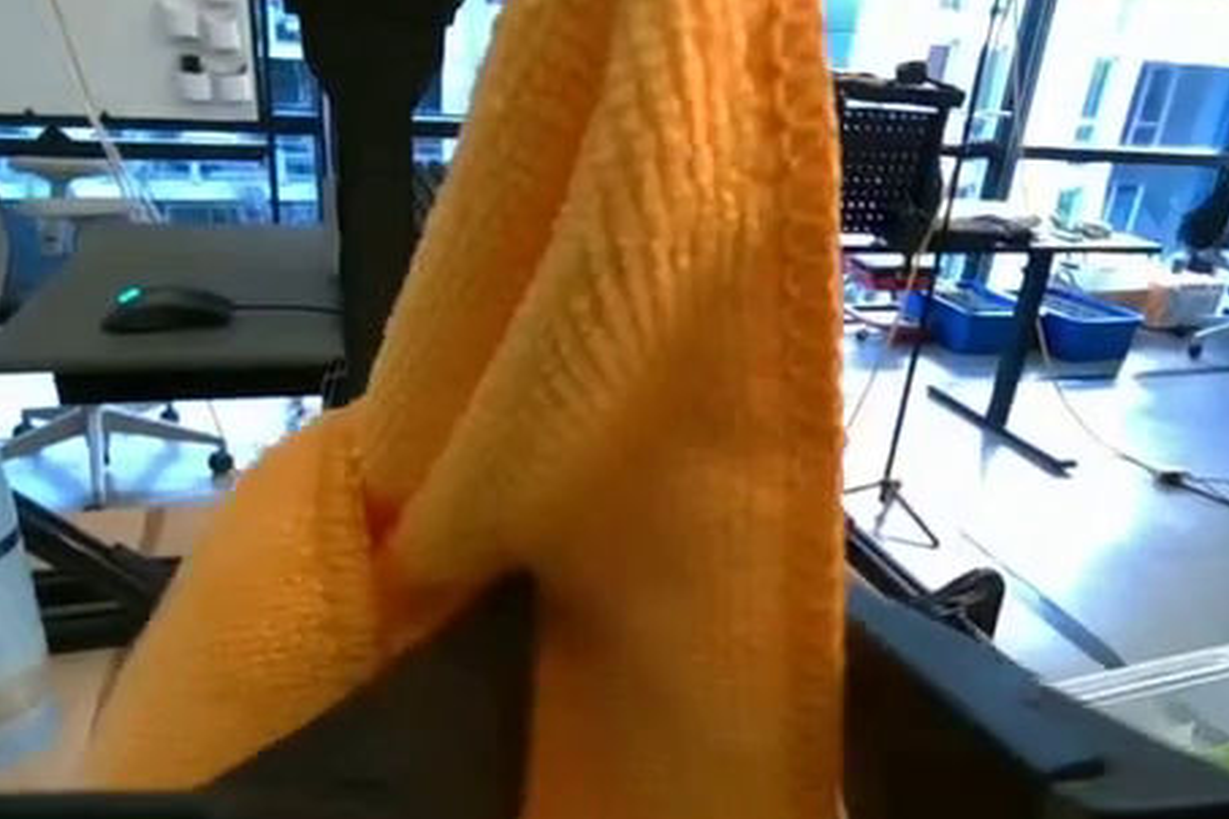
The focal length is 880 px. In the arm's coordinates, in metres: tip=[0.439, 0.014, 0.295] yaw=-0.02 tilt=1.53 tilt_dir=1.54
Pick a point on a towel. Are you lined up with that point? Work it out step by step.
Towel: at (638, 378)
Where the gripper would land if lowered straight down: (690, 611)
Error right in the picture ≈ -0.009 m
Error up in the picture ≈ -0.008 m (measured parallel to the ground, though from here the point appears above the landing spot)
Picture right, in the arm's axes = (cos(yaw), sin(yaw)) = (cos(-0.02), sin(-0.02)) = (1.000, -0.020)
Picture up, in the arm's axes = (-sin(yaw), cos(yaw)) = (0.020, 1.000)
Move = error right · picture right + error up · picture up = -0.009 · (1.000, -0.020) + (-0.008) · (0.020, 1.000) = (-0.009, -0.008) m
New position = tip + move = (0.439, 0.014) + (-0.009, -0.008) = (0.430, 0.006) m
Distance to move = √((-0.009)² + (-0.008)²) = 0.012 m
Lined up (within 0.02 m)? 0.012 < 0.02, so yes
